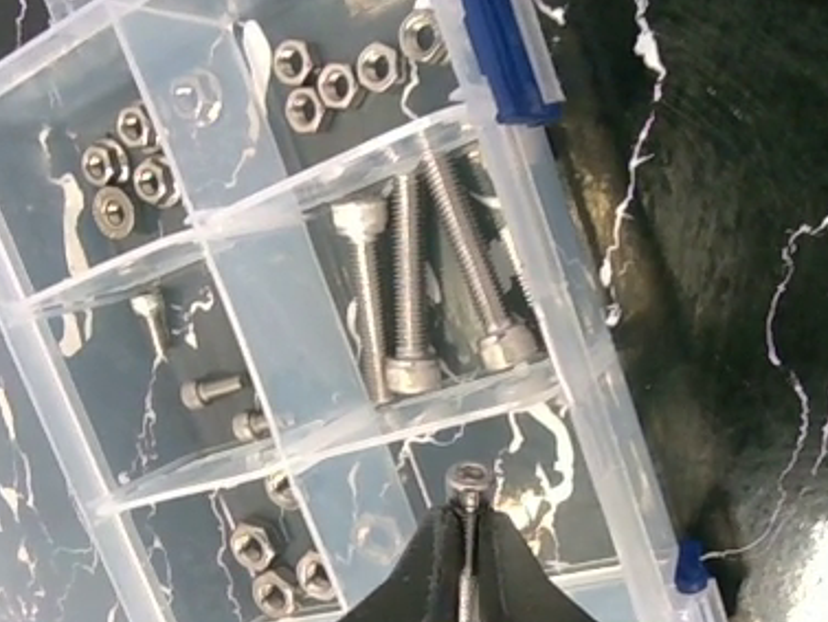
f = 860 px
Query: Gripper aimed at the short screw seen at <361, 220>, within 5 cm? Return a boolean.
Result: True
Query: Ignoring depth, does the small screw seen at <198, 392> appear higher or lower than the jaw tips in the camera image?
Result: Higher.
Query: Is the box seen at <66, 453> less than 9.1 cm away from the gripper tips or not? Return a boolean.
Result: False
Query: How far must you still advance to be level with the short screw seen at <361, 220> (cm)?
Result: 7.5 cm.
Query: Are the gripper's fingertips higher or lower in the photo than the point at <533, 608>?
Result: Higher.
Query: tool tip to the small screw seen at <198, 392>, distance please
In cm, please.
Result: 11.0 cm.
